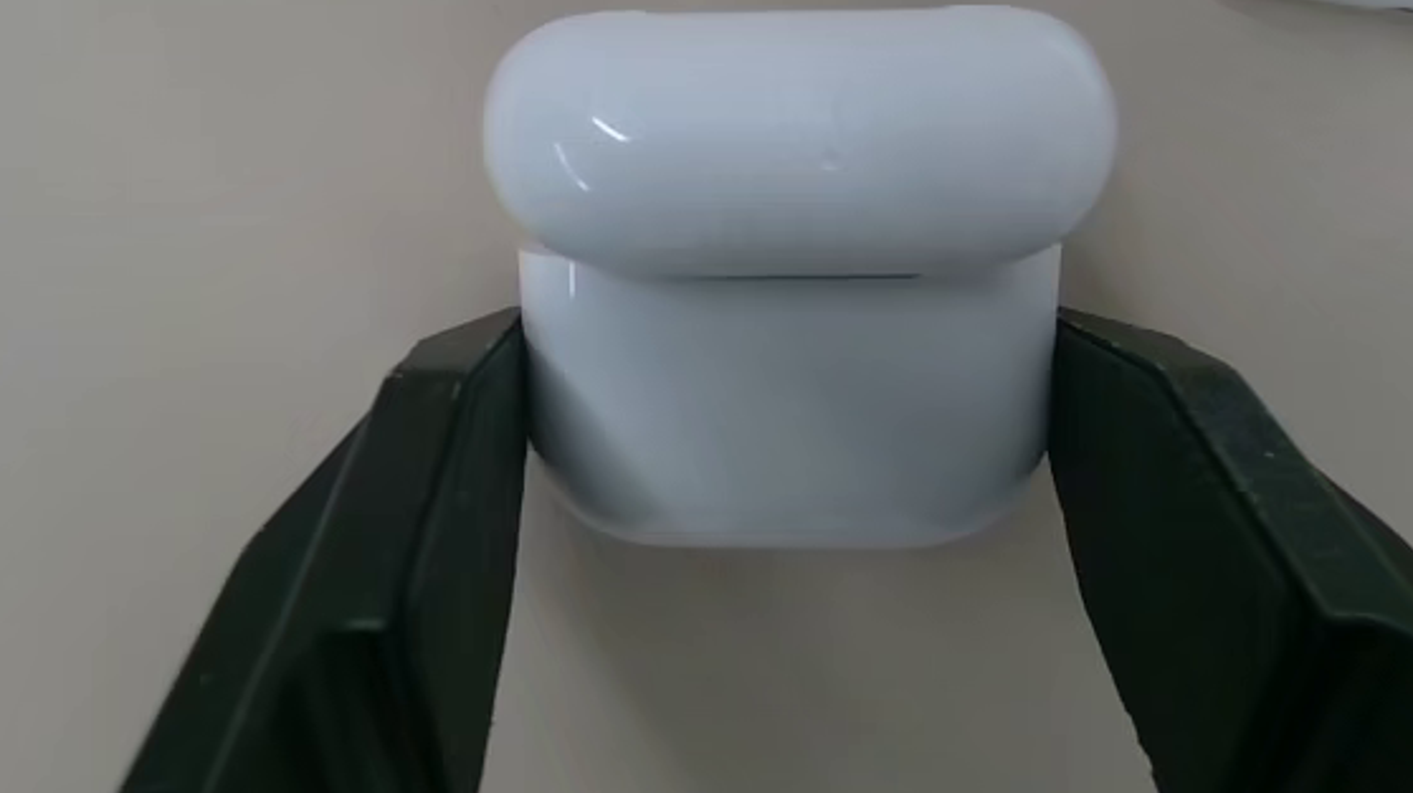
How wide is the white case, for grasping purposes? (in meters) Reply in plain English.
Maybe 0.046 meters.
